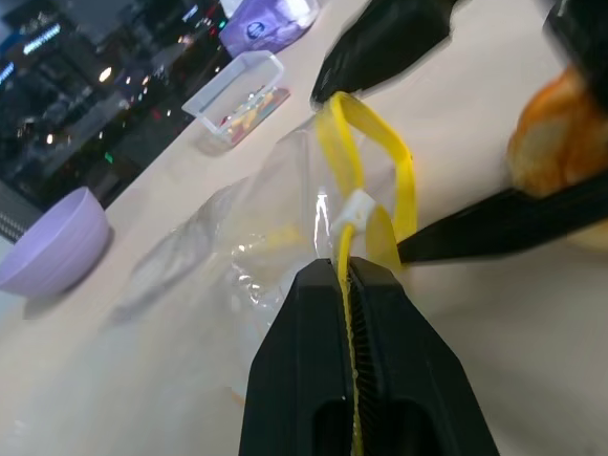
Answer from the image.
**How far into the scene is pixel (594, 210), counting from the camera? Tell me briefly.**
The photo places pixel (594, 210) at a depth of 9.2 centimeters.

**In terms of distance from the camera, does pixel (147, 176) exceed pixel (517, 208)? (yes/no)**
Yes

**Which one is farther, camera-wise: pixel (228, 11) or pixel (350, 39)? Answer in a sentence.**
Seen from the camera, of pixel (228, 11) and pixel (350, 39) the further one is pixel (228, 11).

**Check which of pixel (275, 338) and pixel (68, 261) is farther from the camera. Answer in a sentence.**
Of pixel (275, 338) and pixel (68, 261), the one farther from the camera is pixel (68, 261).

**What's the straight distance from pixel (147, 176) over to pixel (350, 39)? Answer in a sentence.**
The actual distance between pixel (147, 176) and pixel (350, 39) is close to 47.5 centimeters.

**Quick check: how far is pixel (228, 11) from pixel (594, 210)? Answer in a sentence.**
In the real scene, pixel (228, 11) and pixel (594, 210) are separated by 60.3 centimeters, point to point.

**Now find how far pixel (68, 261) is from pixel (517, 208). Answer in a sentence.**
Taking depth into account, pixel (517, 208) and pixel (68, 261) are 40.5 centimeters apart.

